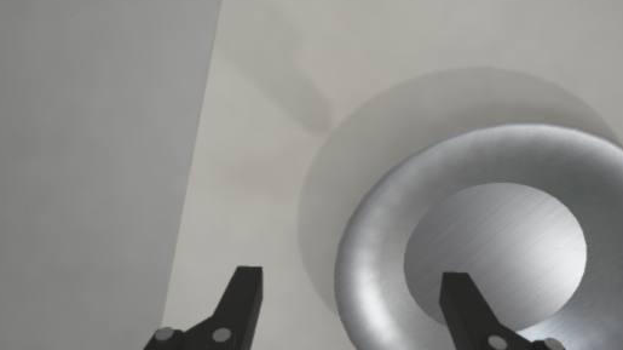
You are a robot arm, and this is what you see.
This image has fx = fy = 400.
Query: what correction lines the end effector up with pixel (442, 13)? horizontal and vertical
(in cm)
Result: right 3.9 and up 9.2
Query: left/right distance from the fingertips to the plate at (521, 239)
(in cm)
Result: right 8.4
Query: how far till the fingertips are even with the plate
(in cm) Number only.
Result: 4.9
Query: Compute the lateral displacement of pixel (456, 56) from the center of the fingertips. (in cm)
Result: right 4.7
